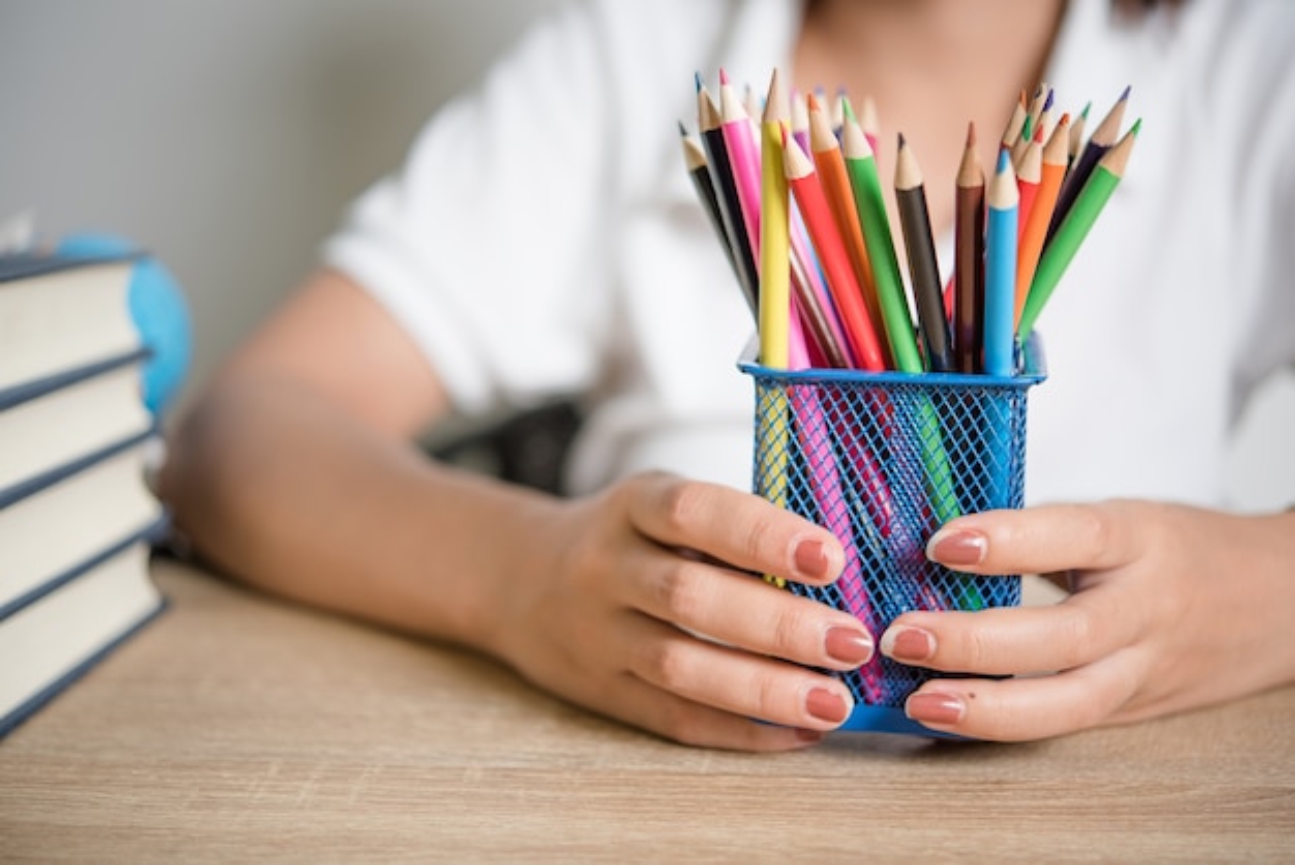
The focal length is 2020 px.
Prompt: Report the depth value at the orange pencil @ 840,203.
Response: 0.558 meters

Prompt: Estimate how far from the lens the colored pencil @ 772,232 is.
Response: 0.558 meters

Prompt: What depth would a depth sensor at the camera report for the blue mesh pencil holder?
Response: 0.571 meters

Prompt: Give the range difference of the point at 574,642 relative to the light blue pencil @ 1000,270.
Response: 0.097 meters

